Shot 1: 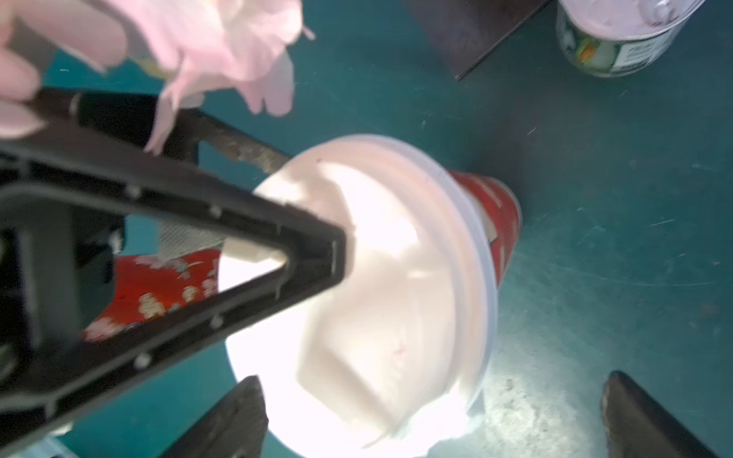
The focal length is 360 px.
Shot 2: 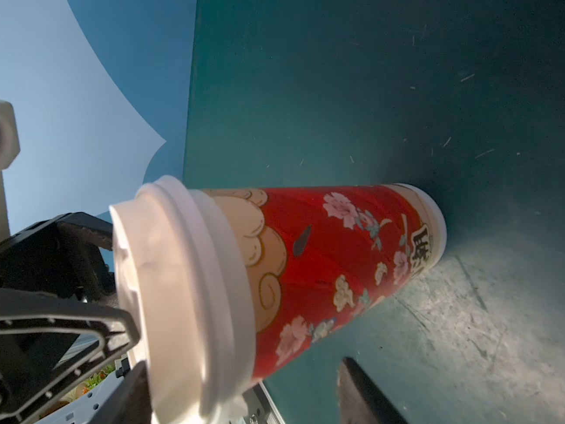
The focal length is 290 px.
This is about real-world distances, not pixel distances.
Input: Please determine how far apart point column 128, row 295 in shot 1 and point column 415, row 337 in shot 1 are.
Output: roughly 8.5 inches
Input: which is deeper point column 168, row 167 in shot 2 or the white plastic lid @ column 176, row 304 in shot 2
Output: Point column 168, row 167 in shot 2, I'd say.
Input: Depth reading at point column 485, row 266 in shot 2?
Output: It's about 7.2 inches away.
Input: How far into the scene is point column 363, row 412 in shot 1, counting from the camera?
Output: It's 4.2 inches away.
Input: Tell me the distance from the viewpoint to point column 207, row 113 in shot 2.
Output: I'd estimate 16.5 inches.
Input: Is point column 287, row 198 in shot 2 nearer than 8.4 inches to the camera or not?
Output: yes
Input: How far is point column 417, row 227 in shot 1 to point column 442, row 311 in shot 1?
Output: Roughly 0.9 inches in a straight line.
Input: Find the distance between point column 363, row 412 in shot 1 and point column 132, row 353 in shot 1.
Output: Just about 2.3 inches.
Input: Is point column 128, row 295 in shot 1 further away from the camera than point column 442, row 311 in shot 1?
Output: yes
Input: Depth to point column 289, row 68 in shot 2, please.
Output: It's 11.1 inches away.
